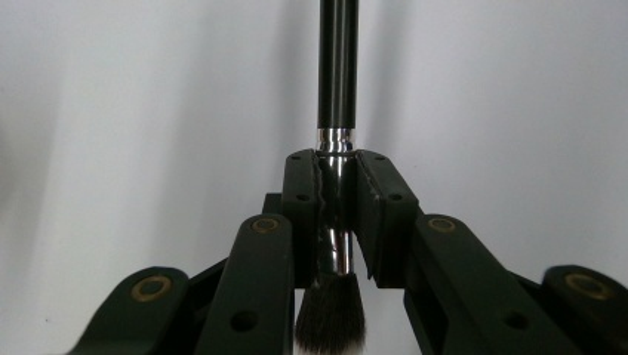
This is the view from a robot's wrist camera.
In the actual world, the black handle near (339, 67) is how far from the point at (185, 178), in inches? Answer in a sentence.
Between the black handle near (339, 67) and the point at (185, 178), the distance is 4 in.

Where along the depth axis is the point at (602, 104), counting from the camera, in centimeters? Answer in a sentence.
From the lens, the point at (602, 104) is about 14 cm away.

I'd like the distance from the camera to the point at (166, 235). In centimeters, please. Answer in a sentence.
Measured from the camera, the point at (166, 235) is 16 cm away.

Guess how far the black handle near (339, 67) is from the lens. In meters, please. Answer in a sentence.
The estimated depth of the black handle near (339, 67) from the camera is 0.09 m.

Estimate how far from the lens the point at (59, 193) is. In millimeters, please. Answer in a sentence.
From the viewpoint of this photo, the point at (59, 193) is 157 mm away.

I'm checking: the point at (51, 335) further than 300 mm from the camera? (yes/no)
No.

